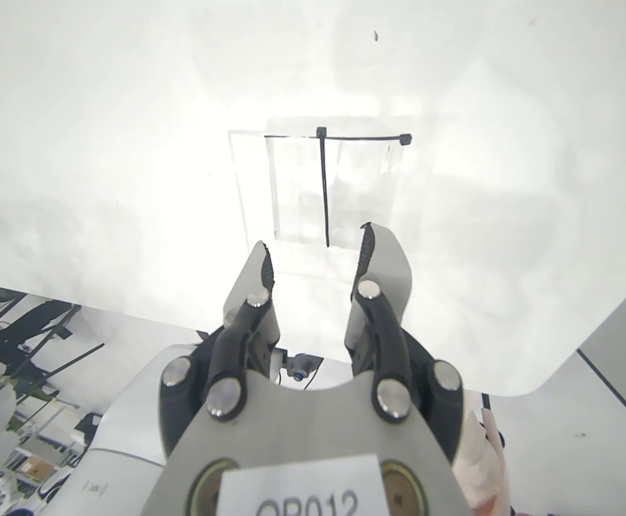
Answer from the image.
* **pixel (465, 305) camera depth:** 185 millimetres.
* **measured distance pixel (174, 391) to pixel (341, 438):** 49 millimetres.
* **measured depth of pixel (378, 186):** 156 millimetres.
* **distance from camera to pixel (427, 148):** 137 millimetres.
* **camera depth of pixel (175, 223):** 216 millimetres.
* **pixel (567, 389) camera distance:** 1252 millimetres.
* **pixel (174, 391) camera depth:** 64 millimetres.
* **pixel (175, 223) ↔ pixel (427, 148) distance:** 233 millimetres.
